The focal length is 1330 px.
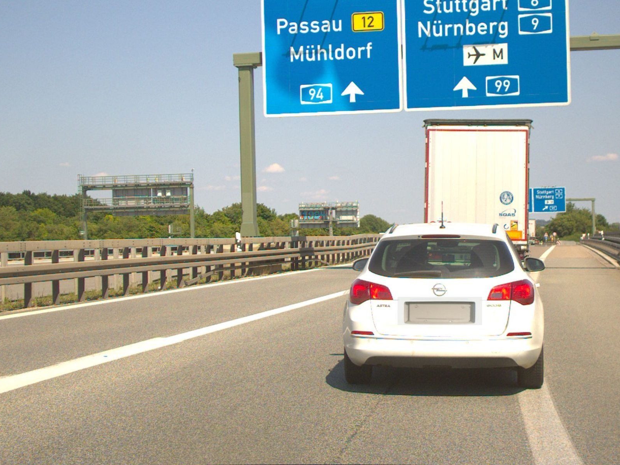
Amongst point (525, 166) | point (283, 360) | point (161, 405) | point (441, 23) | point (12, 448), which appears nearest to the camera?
point (12, 448)

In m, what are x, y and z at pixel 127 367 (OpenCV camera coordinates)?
(-1.86, 1.37, 13.52)

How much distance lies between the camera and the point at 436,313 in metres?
10.7

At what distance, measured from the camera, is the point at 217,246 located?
36381 mm

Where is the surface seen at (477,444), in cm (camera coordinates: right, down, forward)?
(116, 145, 916)

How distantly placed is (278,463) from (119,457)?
1002mm

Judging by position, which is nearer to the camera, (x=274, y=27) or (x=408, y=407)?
(x=408, y=407)

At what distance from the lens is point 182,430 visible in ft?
31.8

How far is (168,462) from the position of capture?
27.1 ft

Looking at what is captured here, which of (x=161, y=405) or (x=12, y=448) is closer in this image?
(x=12, y=448)

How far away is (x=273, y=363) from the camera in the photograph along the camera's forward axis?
1411cm

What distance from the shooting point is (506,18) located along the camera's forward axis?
1665 inches

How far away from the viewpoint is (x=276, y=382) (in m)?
12.4

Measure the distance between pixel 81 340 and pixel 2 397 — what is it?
18.1 feet

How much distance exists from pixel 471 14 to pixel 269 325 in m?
25.2

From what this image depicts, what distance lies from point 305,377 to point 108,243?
15.2 meters

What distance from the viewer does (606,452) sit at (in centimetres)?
892

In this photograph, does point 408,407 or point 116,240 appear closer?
point 408,407

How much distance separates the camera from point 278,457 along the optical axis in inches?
335

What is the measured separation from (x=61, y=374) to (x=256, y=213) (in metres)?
31.2

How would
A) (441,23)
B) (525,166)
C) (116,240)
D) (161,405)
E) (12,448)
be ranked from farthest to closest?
(441,23), (525,166), (116,240), (161,405), (12,448)

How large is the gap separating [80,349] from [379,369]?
576 cm

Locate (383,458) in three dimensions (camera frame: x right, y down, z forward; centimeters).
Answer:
(47, 145, 853)
